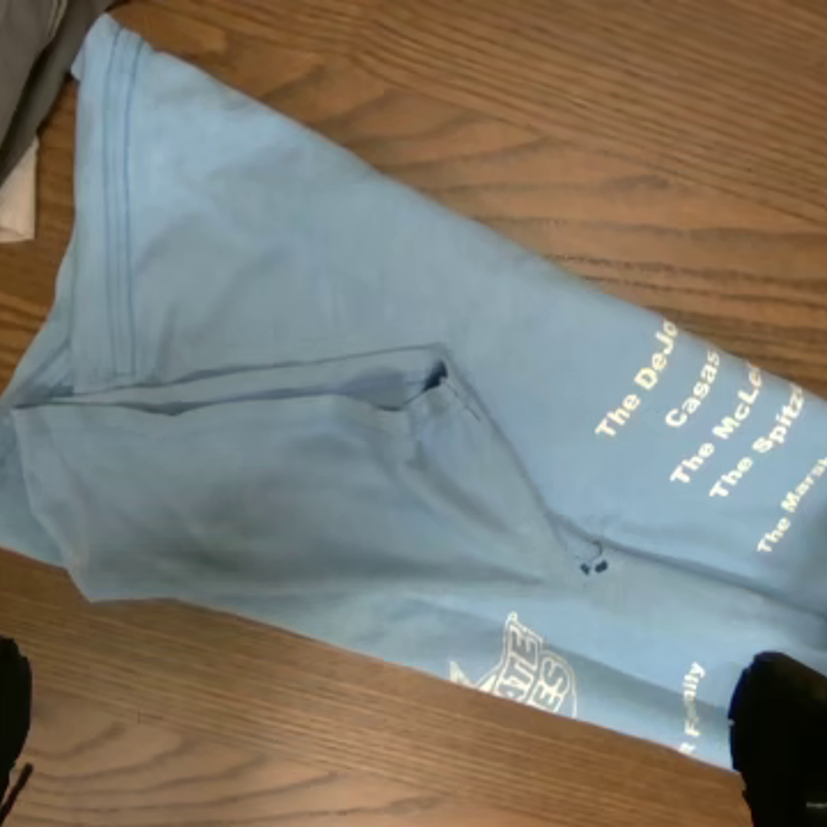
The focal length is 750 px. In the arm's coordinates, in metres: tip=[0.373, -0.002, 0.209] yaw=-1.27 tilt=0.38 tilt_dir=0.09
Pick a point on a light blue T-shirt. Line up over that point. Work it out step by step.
Light blue T-shirt: at (341, 433)
Where the gripper would land: (341, 455)
Offset right in the picture ≈ 0.001 m
Offset up in the picture ≈ 0.009 m
Picture right, in the arm's axes = (cos(yaw), sin(yaw)) = (cos(-1.27), sin(-1.27)) = (0.296, -0.955)
Picture up, in the arm's axes = (-sin(yaw), cos(yaw)) = (0.955, 0.296)
Move = offset right * picture right + offset up * picture up = 0.001 * (0.296, -0.955) + 0.009 * (0.955, 0.296) = (0.009, 0.002) m
New position = tip + move = (0.373, -0.002) + (0.009, 0.002) = (0.382, 0.000) m
Length of the move = sqrt(0.009^2 + 0.002^2) = 0.009 m
Lined up already (within 0.02 m)? 0.009 < 0.02, so yes
